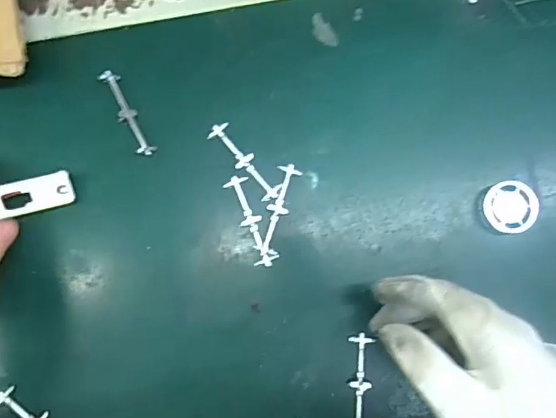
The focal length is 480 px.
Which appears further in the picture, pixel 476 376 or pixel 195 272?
pixel 195 272

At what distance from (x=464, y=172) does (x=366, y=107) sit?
93 mm

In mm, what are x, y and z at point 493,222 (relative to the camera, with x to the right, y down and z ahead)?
(164, 10, 370)

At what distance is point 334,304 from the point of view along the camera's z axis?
36.6 centimetres

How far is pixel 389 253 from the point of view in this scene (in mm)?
374

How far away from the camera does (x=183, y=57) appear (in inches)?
15.15

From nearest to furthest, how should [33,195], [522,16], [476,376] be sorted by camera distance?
[476,376], [33,195], [522,16]

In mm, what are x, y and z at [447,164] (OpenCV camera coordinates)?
(134, -35, 385)

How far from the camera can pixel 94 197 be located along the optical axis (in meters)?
0.37

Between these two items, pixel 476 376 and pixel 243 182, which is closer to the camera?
pixel 476 376

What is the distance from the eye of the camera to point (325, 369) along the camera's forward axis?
362mm

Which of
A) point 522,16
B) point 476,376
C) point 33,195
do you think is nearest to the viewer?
point 476,376

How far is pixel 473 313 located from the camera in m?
0.27

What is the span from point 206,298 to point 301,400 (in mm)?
104

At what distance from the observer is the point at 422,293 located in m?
0.28

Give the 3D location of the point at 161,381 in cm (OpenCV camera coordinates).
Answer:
(-8.8, 13.0, 36.6)

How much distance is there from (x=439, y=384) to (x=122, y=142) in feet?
0.90

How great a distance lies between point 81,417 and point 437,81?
1.235 ft

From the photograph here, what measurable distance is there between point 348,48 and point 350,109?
5.0 cm

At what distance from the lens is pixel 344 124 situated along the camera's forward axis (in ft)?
1.26

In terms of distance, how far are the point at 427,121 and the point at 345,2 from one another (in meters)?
0.12

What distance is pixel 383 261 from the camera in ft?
1.22
